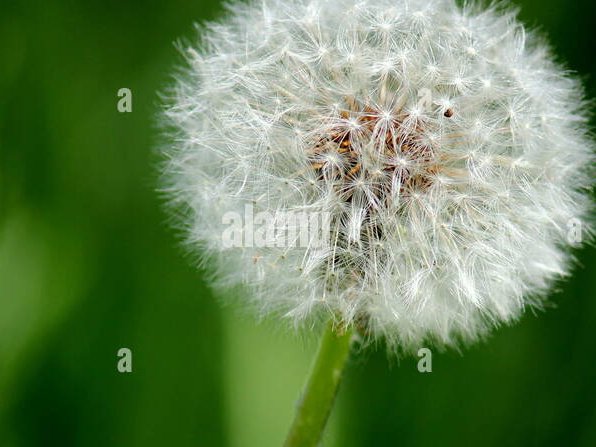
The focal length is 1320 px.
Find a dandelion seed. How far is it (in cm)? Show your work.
Location: (383, 153)
Endpoints: (176, 82), (593, 227)
Size in pixels = sqrt((593 - 176)^2 + (227 - 82)^2) = 441 px
True size: about 5.0 cm
Depth = focal length * true size / size in pixels = 1320 * 5.0 / 441 = 15.0 cm
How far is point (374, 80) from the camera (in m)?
0.150
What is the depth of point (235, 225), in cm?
15.3
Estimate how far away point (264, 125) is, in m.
0.150
